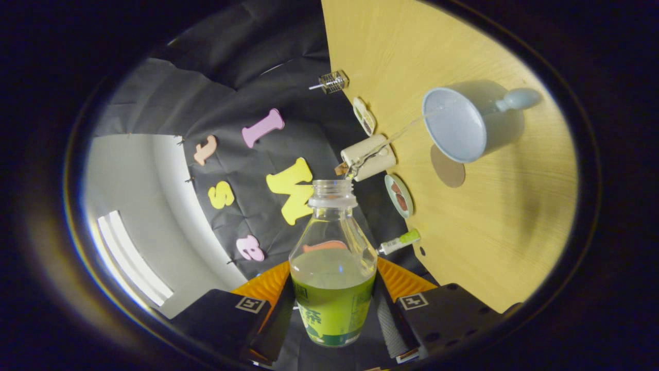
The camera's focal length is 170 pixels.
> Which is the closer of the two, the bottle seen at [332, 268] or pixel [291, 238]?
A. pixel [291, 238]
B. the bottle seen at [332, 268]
B
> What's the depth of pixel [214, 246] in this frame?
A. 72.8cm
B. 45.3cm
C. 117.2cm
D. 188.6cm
C
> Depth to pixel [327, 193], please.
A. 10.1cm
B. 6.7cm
A
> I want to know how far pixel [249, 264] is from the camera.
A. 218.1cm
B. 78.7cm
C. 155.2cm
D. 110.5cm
D
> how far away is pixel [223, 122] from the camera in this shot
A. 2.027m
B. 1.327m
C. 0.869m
C
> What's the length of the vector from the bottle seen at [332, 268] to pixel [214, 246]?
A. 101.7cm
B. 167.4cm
B
